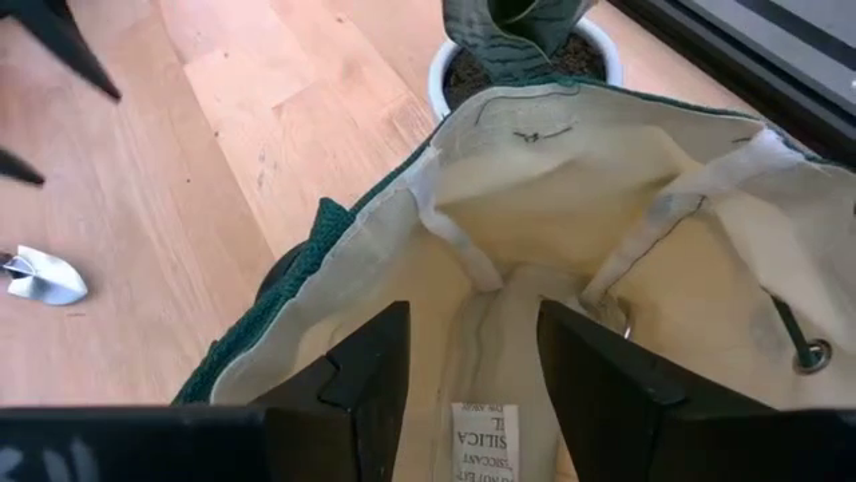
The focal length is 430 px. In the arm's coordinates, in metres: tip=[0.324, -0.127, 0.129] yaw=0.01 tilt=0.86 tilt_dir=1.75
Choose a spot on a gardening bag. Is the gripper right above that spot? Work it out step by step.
Gardening bag: at (562, 201)
Going straight down, the gripper lands at: (500, 393)
Error right in the picture ≈ 0.029 m
Error up in the picture ≈ 0.046 m
Picture right, in the arm's axes = (cos(yaw), sin(yaw)) = (cos(0.01), sin(0.01)) = (1.000, 0.010)
Picture up, in the arm's axes = (-sin(yaw), cos(yaw)) = (-0.010, 1.000)
Move = error right × picture right + error up × picture up = 0.029 × (1.000, 0.010) + 0.046 × (-0.010, 1.000) = (0.029, 0.046) m
New position = tip + move = (0.324, -0.127) + (0.029, 0.046) = (0.353, -0.081) m
Length of the move = √(0.029² + 0.046²) = 0.054 m
Lined up (within 0.02 m)? 0.054 ≥ 0.02, so no
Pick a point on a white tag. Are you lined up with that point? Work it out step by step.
White tag: at (484, 442)
Going straight down, the gripper lands at: (500, 393)
Error right in the picture ≈ -0.008 m
Error up in the picture ≈ -0.023 m
Picture right, in the arm's axes = (cos(yaw), sin(yaw)) = (cos(0.01), sin(0.01)) = (1.000, 0.010)
Picture up, in the arm's axes = (-sin(yaw), cos(yaw)) = (-0.010, 1.000)
Move = error right × picture right + error up × picture up = -0.008 × (1.000, 0.010) + (-0.023) × (-0.010, 1.000) = (-0.008, -0.023) m
New position = tip + move = (0.324, -0.127) + (-0.008, -0.023) = (0.316, -0.150) m
Length of the move = √((-0.008)² + (-0.023)²) = 0.024 m
Lined up (within 0.02 m)? 0.024 ≥ 0.02, so no
